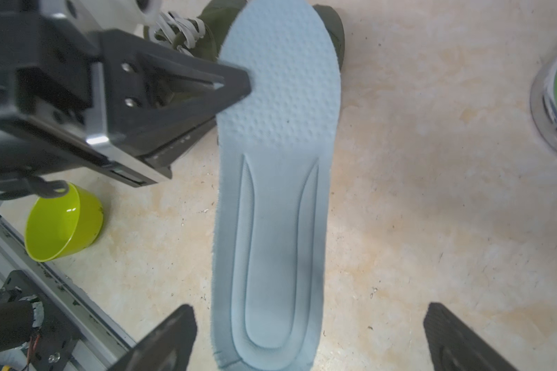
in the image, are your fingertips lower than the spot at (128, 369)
no

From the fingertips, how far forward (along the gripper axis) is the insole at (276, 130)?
~74 millimeters

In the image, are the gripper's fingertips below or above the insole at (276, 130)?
below

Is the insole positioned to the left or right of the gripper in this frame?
left

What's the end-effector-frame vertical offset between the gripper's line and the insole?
up by 46 millimeters

